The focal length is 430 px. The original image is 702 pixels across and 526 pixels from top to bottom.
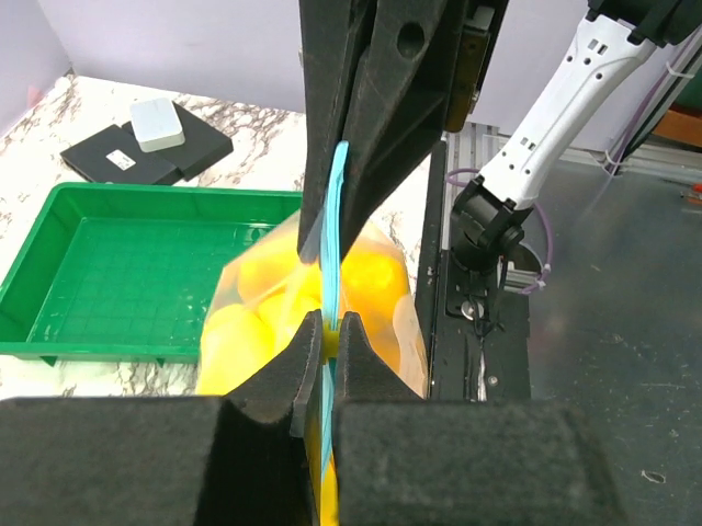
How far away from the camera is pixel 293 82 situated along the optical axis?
789mm

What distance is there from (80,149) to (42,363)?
350 mm

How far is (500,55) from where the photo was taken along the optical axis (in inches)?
27.32

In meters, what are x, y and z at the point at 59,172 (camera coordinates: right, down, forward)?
(-0.468, -0.152, 0.674)

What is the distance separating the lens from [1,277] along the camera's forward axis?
56.1 cm

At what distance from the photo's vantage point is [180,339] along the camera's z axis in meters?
0.531

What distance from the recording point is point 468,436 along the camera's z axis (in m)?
0.031

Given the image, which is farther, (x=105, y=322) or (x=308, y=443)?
(x=105, y=322)

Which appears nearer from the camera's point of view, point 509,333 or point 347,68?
point 347,68

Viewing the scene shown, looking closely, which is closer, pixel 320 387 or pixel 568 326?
pixel 320 387

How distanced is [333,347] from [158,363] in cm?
44.3

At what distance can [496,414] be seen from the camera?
0.032m

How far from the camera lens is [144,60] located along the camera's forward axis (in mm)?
802

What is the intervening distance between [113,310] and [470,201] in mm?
468

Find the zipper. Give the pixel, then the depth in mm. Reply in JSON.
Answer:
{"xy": [332, 219], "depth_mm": 145}

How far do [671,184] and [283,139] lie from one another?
69.9 centimetres

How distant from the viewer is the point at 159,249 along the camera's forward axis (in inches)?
23.76

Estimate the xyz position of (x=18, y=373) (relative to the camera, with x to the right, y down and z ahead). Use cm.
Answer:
(-39.2, 12.2, 49.5)
